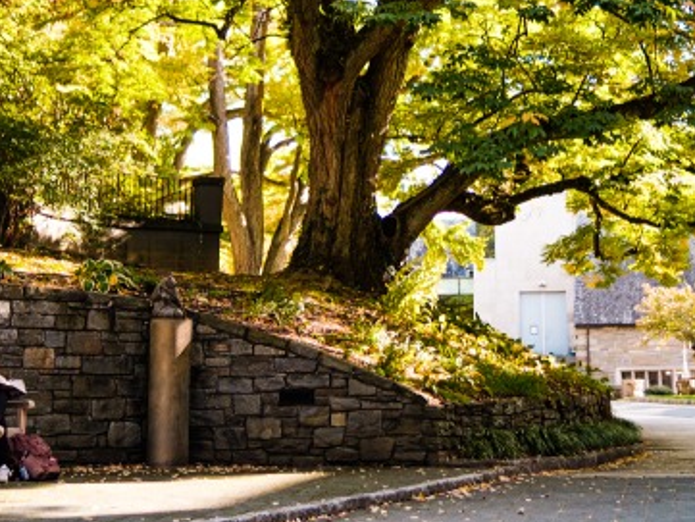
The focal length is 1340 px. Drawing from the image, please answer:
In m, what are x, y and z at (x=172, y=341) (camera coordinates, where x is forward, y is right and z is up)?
(13.93, -1.80, -0.83)

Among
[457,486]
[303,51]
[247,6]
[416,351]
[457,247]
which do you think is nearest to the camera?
[457,486]

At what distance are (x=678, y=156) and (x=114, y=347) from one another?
11008 mm

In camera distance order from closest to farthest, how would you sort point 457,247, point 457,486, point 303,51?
point 457,486 < point 303,51 < point 457,247

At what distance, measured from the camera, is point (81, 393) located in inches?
543

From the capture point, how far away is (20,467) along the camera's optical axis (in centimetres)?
1207

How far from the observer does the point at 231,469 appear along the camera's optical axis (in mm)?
13502

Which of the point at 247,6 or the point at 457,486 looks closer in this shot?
the point at 457,486

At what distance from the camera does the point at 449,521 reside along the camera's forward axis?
32.0 ft

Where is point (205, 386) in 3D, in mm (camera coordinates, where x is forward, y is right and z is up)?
(14266, -1500, -1318)

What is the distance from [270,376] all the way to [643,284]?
128 feet

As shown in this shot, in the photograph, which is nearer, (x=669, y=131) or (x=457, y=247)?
(x=669, y=131)

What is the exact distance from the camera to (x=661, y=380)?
53039 millimetres

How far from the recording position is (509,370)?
1660 cm

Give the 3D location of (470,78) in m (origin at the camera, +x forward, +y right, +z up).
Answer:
(15.77, 1.46, 2.16)

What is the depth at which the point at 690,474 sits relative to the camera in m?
14.3

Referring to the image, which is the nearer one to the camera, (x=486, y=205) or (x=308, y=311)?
(x=308, y=311)

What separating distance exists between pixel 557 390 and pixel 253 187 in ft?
36.2

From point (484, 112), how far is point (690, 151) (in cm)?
611

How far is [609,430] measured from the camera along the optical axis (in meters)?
19.0

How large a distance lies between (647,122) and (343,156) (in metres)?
5.15

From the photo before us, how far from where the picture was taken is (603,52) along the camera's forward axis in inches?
715

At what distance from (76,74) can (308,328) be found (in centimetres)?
796
